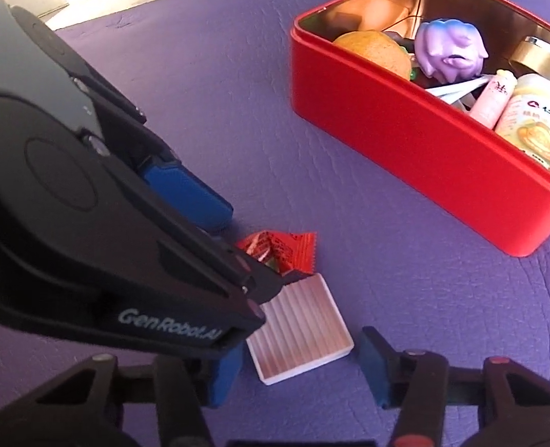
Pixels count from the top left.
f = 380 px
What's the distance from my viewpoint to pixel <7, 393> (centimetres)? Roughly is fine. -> It's roughly 15 cm from the lens.
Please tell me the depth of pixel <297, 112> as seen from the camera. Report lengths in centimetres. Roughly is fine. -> 23 cm, roughly.
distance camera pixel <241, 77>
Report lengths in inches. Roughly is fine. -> It's roughly 10 in from the lens.
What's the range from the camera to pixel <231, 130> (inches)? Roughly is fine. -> Approximately 9 in.
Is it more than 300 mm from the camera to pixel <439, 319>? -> No.
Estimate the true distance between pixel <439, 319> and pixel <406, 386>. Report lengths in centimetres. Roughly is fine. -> Estimated: 9 cm.
